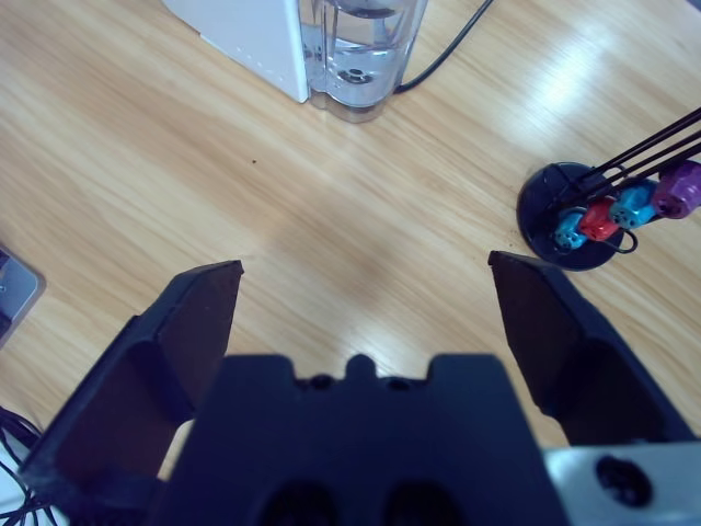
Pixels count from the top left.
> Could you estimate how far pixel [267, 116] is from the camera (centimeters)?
About 31.6 cm
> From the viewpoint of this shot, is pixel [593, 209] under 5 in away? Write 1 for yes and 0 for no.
0
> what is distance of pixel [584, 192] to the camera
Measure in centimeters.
About 27.5 cm
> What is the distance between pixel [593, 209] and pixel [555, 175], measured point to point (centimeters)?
About 7.8 cm
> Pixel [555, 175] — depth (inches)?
About 12.7 in
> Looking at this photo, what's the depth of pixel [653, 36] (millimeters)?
About 364 mm
